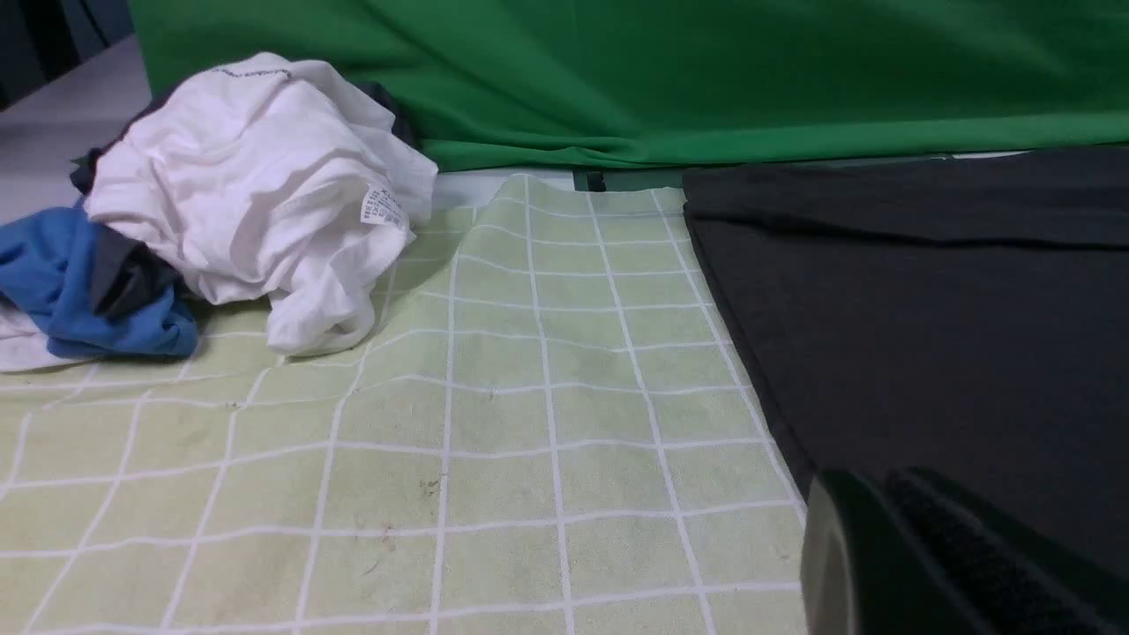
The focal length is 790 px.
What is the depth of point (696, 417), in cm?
37.2
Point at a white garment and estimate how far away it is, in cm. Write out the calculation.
Position in the image: (236, 179)
Edge pixels: (161, 108), (386, 268)
Size in pixels = sqrt((386 - 161)**2 + (268 - 108)**2) = 276 px
True size ~ 16.7 cm
Distance from the camera = focal length * true size / size in pixels = 790 * 16.7 / 276 = 47.8 cm
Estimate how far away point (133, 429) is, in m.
0.37
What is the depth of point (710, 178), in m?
0.58
